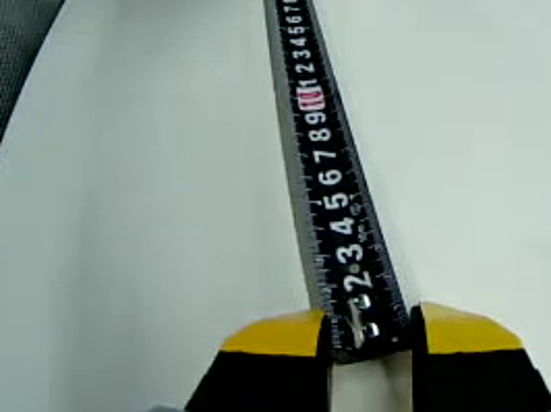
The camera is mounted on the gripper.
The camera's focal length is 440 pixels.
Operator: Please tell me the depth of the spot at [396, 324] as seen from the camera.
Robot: 123 millimeters
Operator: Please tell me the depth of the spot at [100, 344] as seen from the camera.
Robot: 149 millimeters
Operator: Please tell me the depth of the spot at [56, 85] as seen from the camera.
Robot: 240 millimeters
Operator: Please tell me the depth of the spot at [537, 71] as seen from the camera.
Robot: 168 millimeters
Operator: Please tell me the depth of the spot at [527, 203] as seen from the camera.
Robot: 140 millimeters
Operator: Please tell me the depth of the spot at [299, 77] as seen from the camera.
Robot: 183 millimeters
